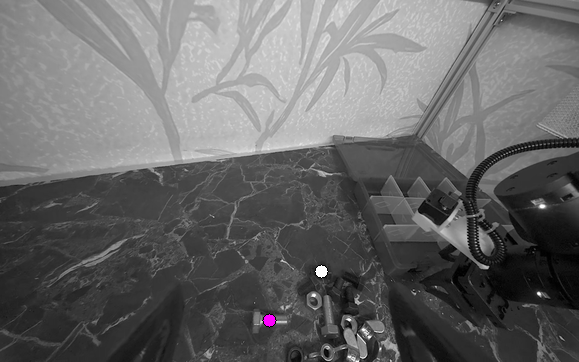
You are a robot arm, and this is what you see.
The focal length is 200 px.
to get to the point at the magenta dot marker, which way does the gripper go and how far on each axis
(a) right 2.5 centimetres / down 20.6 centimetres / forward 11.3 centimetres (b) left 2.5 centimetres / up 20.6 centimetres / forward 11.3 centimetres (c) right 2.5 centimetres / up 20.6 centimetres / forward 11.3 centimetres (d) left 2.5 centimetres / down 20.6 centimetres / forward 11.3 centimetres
d
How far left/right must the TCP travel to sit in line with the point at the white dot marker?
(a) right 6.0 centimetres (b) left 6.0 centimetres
a
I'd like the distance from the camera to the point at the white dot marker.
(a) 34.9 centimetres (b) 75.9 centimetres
a
